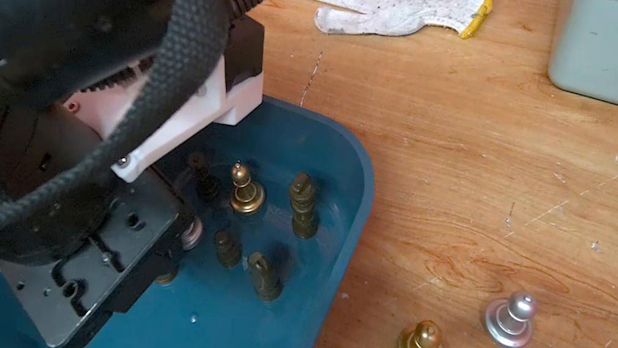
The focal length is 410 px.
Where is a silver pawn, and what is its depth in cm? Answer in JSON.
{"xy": [510, 313], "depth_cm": 21.4}
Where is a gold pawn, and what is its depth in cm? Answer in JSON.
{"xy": [420, 341], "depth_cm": 20.5}
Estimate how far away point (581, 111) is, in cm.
32.9
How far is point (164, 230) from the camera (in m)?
0.166
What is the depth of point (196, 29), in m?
0.088
